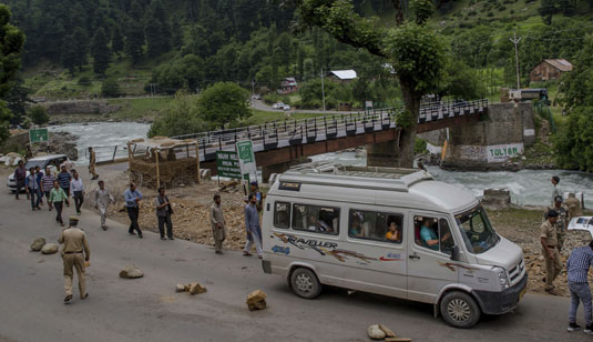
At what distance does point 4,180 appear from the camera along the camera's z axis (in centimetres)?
2678

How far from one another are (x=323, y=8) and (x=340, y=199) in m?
10.7

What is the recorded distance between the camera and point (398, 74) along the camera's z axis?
18.0 metres

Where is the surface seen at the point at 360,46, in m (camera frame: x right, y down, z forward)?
(2.24, -4.34, 18.70)

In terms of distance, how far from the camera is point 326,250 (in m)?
9.64

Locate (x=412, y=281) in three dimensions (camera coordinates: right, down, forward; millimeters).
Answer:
(1919, 1815, 8890)

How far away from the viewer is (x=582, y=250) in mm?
8275

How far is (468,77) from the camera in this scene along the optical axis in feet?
190

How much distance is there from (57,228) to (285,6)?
1070 centimetres

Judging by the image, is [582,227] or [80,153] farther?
[80,153]

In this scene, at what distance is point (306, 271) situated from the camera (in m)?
10.0

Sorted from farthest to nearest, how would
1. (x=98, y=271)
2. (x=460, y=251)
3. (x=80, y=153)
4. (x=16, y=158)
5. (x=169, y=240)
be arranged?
(x=80, y=153) > (x=16, y=158) > (x=169, y=240) > (x=98, y=271) > (x=460, y=251)

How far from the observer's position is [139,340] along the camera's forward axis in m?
8.61

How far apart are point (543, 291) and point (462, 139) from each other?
1642 inches

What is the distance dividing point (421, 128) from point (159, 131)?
1243 inches

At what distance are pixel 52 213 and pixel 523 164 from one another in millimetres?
38645

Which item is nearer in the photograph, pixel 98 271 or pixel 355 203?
pixel 355 203

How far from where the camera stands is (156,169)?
69.6 feet

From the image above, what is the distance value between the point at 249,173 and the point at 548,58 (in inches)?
2759

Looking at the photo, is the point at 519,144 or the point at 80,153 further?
the point at 80,153

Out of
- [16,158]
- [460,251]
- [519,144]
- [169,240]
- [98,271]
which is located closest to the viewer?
[460,251]

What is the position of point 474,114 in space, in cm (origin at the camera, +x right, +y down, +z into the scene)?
(1614, -506, 4843)

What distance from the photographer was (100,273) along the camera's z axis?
1211 cm
